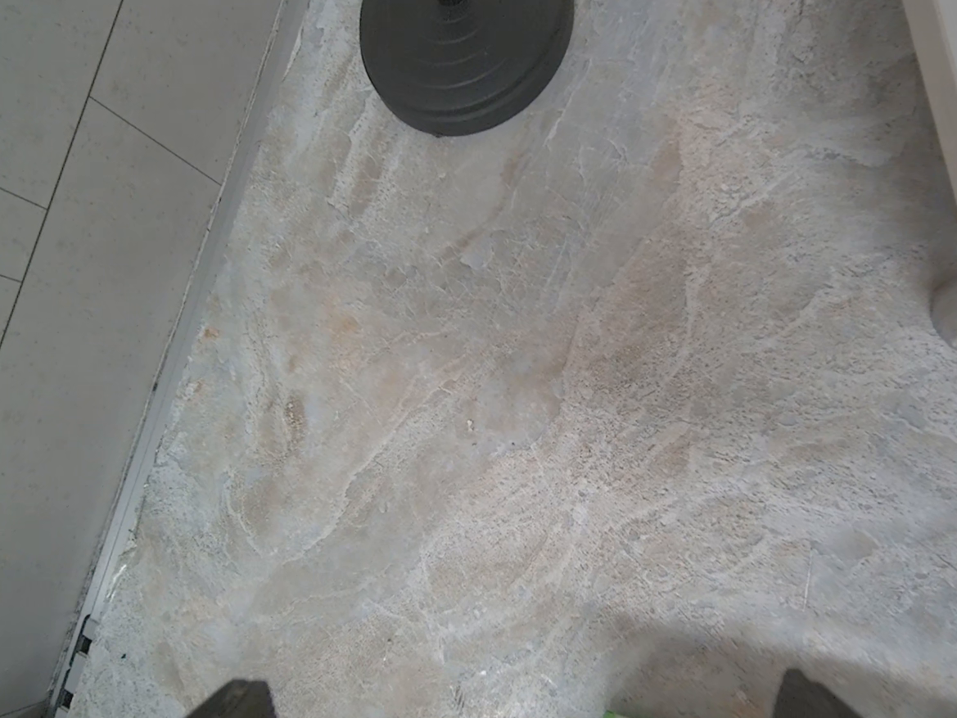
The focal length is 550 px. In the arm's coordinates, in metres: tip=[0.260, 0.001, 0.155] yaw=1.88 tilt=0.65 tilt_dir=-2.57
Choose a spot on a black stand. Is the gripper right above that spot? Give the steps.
Black stand: pixel (469, 2)
Spot straight below the gripper: (595, 565)
Error right in the image ≈ -0.053 m
Error up in the image ≈ 0.248 m
Image right, in the arm's axes = (cos(yaw), sin(yaw)) = (cos(1.88), sin(1.88)) = (-0.304, 0.953)
Image up, in the arm's axes = (-sin(yaw), cos(yaw)) = (-0.953, -0.304)
Move = error right · image right + error up · image up = -0.053 · (-0.304, 0.953) + 0.248 · (-0.953, -0.304) = (-0.220, -0.126) m
New position = tip + move = (0.260, 0.001) + (-0.220, -0.126) = (0.040, -0.125) m
Distance to move = √((-0.220)² + (-0.126)²) = 0.254 m
Lined up (within 0.02 m)? 0.254 ≥ 0.02, so no
